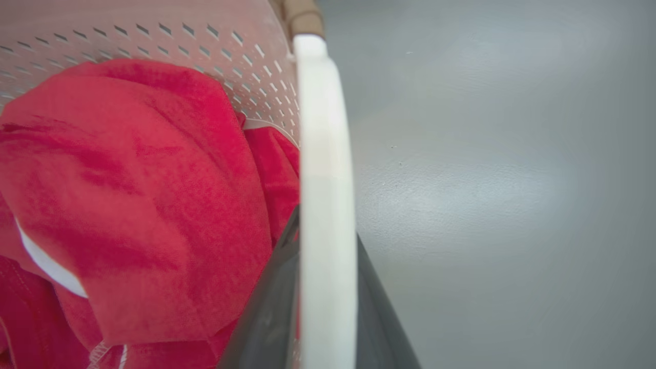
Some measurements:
how far apart pixel (423, 287) and pixel (467, 266)
[A] 0.8 centimeters
[B] 1.8 centimeters
[C] 3.9 centimeters
[D] 8.5 centimeters
[C]
distance from pixel (434, 19) to pixel (475, 240)?
[A] 12.5 centimeters
[B] 19.6 centimeters
[B]
Pixel (469, 330) is how far from the camera?
[A] 11.9 centimeters
[B] 19.4 centimeters
[B]
Can you tell if pixel (467, 266) is more than 40 centimeters away from the camera?
[A] No
[B] Yes
[A]
